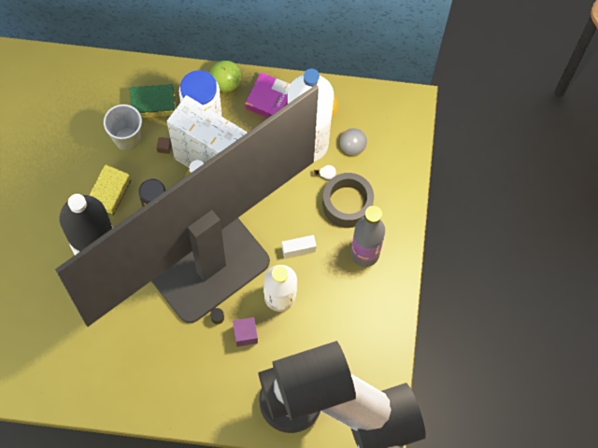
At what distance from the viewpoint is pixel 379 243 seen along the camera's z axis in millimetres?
2379

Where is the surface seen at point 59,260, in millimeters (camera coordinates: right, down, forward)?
(-485, 75, 2492)

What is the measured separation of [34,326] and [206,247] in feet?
1.35

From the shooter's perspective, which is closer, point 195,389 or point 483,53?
point 195,389

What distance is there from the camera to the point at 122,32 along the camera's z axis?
2.97 meters

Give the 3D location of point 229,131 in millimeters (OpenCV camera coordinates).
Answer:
(-135, -180, 2387)

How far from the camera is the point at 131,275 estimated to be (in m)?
2.23

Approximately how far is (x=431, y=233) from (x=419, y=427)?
1.42m

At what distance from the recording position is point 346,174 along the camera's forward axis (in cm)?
251.6

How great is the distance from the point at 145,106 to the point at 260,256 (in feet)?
1.33

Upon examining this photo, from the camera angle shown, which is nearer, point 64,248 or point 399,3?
point 64,248

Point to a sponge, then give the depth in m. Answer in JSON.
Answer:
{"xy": [153, 100], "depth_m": 2.585}

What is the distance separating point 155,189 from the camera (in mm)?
2405

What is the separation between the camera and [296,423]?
7.717ft

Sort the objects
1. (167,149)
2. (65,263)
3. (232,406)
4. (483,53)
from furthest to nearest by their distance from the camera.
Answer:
(483,53), (167,149), (232,406), (65,263)

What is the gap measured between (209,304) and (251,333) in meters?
0.11

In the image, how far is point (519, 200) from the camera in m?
3.31

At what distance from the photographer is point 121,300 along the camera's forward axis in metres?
2.30
